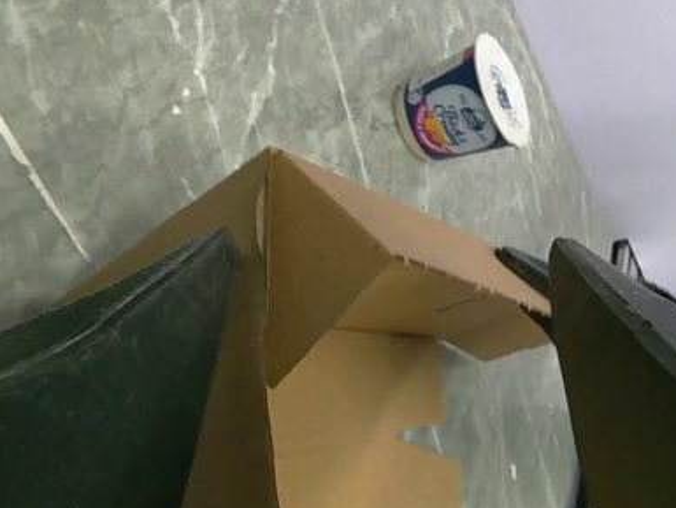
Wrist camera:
Going 10 cm along the direction the fingers point: short of the yogurt cup still? yes
Side offset from my fingertips to the cardboard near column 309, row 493, in cm? 3.6 cm to the left
What's the depth of the cardboard in this frame, in cm? roughly 27.1 cm
How far sideways must you move the gripper to be aligned with the yogurt cup, in cm? 3.0 cm to the right
